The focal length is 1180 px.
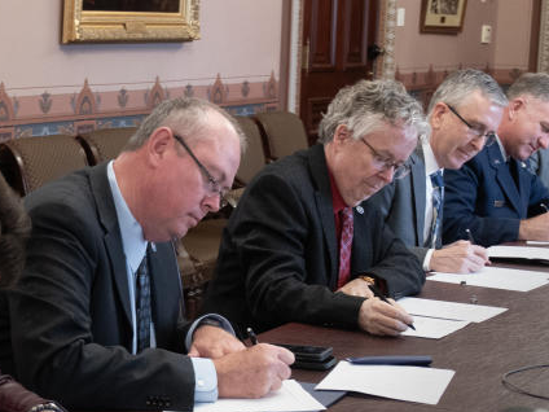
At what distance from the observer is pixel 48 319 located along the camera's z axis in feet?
7.44

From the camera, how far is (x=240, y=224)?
3145 millimetres

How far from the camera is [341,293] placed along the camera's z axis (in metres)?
2.94

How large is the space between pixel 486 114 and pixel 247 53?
3166mm

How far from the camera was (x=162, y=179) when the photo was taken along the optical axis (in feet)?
8.06

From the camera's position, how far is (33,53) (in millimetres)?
5286

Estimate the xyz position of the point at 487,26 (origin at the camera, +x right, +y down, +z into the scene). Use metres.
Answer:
(1.77, -1.49, 9.76)

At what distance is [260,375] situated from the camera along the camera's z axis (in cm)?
224

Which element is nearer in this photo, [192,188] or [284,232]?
[192,188]

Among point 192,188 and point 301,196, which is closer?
point 192,188

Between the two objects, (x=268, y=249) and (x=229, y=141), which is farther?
(x=268, y=249)

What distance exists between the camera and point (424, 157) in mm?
3969

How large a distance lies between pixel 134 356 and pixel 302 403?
1.08 ft

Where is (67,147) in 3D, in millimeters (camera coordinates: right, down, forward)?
(-893, -255, 5149)

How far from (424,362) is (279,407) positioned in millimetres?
470

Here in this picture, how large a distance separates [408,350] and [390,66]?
573 centimetres

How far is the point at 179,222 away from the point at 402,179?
1481mm

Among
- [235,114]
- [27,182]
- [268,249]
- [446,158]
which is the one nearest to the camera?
[268,249]

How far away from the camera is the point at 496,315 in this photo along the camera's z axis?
10.0ft

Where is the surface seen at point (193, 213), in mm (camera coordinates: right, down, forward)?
(-169, 15, 2479)

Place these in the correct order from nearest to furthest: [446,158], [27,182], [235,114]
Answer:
[446,158] → [27,182] → [235,114]

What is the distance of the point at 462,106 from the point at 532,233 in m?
0.71

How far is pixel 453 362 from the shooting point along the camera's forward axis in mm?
2585
